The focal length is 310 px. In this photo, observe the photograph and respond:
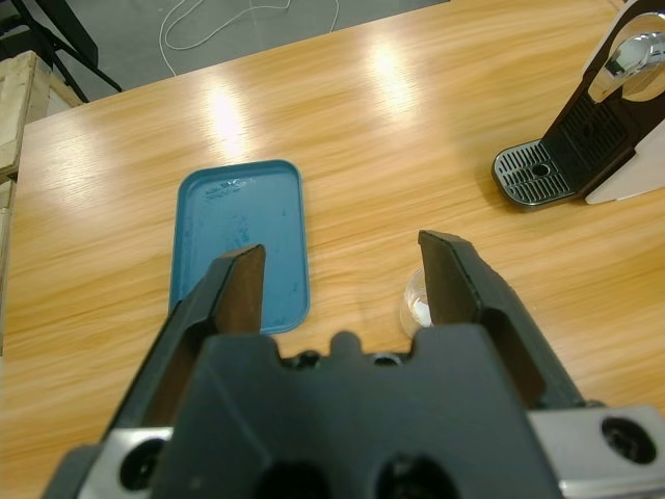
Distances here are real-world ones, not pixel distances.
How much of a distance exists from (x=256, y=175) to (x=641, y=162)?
1.436 feet

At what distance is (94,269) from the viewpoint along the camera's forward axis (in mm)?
409

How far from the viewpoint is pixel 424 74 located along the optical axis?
0.466 m

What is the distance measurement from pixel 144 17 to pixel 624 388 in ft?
8.430

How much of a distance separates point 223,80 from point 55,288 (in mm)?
394

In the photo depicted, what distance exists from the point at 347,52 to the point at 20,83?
84.6 centimetres

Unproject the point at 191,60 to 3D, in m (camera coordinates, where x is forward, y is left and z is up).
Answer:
(1.586, 0.765, 1.081)

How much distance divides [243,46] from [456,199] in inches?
67.75

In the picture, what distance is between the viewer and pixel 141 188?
0.445 m

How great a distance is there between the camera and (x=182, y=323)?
74mm

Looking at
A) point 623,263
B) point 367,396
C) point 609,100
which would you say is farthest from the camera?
point 623,263

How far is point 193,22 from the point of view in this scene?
5.528ft

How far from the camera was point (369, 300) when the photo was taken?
1.193 feet

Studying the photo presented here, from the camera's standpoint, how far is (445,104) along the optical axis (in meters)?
0.445

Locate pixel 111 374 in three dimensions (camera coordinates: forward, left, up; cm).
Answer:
(36.1, 26.9, -12.4)

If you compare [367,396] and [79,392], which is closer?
[367,396]

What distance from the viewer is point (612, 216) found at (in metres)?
0.371

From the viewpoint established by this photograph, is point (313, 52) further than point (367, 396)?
Yes

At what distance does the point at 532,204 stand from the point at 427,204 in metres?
0.118

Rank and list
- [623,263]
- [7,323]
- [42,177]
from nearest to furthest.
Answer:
1. [623,263]
2. [7,323]
3. [42,177]

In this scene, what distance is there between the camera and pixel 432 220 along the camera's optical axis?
1.278 feet

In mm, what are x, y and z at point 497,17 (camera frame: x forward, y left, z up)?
(492, -257, 410)

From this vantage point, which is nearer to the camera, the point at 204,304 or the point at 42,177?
the point at 204,304
